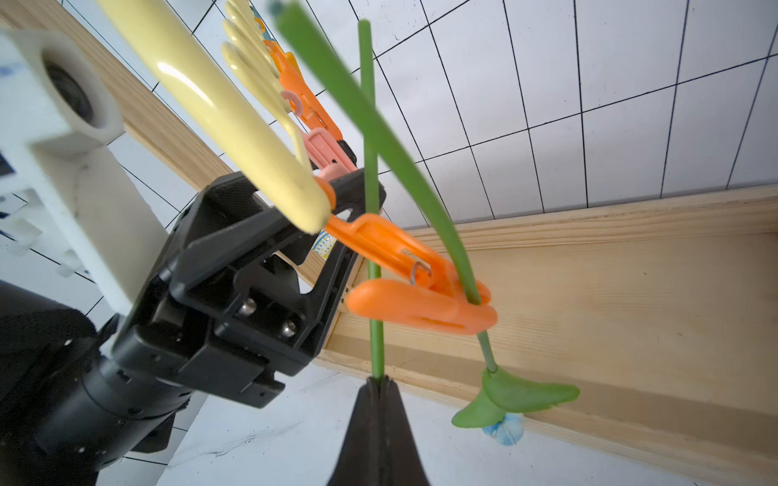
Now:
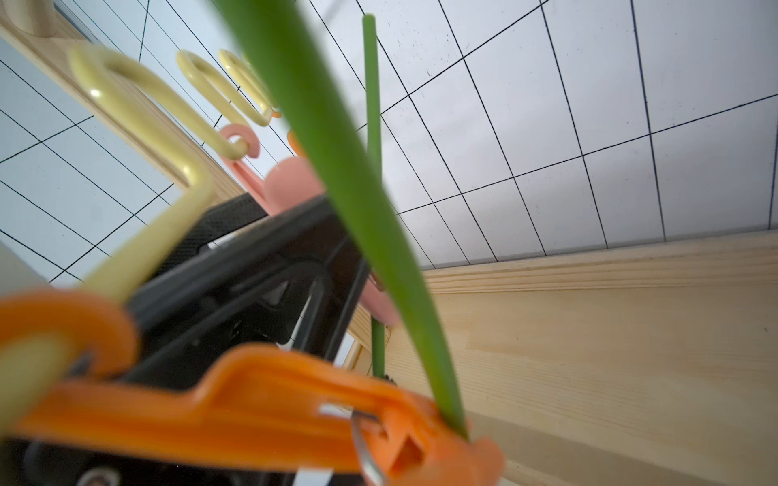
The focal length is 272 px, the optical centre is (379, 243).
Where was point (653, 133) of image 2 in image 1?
[584, 111]
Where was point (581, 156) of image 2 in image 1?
[527, 129]
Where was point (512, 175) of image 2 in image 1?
[469, 144]
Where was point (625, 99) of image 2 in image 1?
[564, 79]
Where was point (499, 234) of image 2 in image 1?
[456, 200]
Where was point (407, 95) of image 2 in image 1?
[375, 57]
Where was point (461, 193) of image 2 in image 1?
[423, 160]
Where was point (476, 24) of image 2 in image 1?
out of view
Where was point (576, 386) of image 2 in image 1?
[509, 324]
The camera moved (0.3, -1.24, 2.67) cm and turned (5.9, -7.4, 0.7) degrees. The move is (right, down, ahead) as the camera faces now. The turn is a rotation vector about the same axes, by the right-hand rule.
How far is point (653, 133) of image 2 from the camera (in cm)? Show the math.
Same point in image 1: (584, 111)
Lens distortion: small, but non-square pixels can throw off triangulation
Depth by eye ≈ 29.0 cm
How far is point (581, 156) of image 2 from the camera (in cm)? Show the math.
Same point in image 1: (527, 129)
Lens distortion: small
Without the rotation = (527, 129) rotated by (-5.9, 7.4, -0.7) degrees = (568, 151)
Parallax in x = 568 − 581 = -13 px
Pixels from centre = 568 − 379 = 189 px
Depth = (focal length × move right − pixels from centre × move ahead) ÷ parallax = (272 × 0.3 − 189 × 2.67) ÷ (-13) = (81.6 − 504.63) ÷ (-13) = -423.03 ÷ (-13) = 32.5 cm
